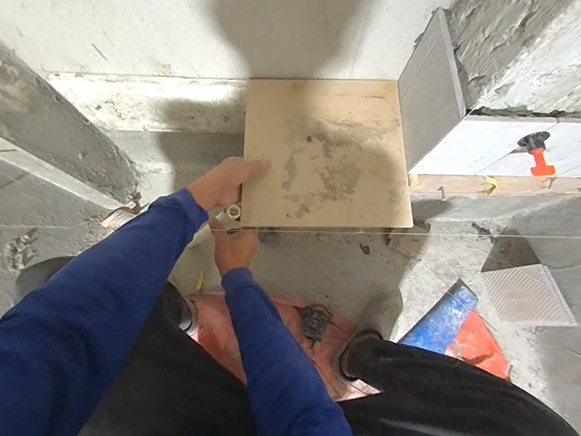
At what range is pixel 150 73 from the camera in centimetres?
49.9

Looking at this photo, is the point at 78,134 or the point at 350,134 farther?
the point at 78,134

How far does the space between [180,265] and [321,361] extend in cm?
51.0

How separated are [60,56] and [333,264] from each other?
789 mm

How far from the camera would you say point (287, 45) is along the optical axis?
1.452 feet

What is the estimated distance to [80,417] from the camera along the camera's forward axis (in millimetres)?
255

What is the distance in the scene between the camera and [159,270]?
0.32 metres

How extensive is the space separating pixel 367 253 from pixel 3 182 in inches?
35.24

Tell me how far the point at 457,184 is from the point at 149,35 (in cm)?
62.8

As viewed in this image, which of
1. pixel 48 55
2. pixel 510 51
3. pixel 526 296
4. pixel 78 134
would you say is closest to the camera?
pixel 510 51

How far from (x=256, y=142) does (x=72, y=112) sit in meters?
0.47

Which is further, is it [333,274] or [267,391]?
[333,274]

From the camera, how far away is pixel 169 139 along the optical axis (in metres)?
0.74

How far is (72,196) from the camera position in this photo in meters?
0.67

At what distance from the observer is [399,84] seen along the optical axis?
0.49 meters

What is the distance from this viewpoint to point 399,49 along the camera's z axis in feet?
1.44

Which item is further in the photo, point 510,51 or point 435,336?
point 435,336

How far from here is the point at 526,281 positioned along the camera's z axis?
0.68m

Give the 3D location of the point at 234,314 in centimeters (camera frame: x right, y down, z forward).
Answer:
(-8.3, 14.2, 37.2)

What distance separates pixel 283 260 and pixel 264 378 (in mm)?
483

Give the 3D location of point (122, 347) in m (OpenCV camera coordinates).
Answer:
(-0.193, 0.149, 0.290)

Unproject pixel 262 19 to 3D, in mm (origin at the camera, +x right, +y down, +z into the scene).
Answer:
(-44, -315, 398)

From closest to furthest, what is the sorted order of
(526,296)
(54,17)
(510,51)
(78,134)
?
(510,51) < (54,17) < (78,134) < (526,296)
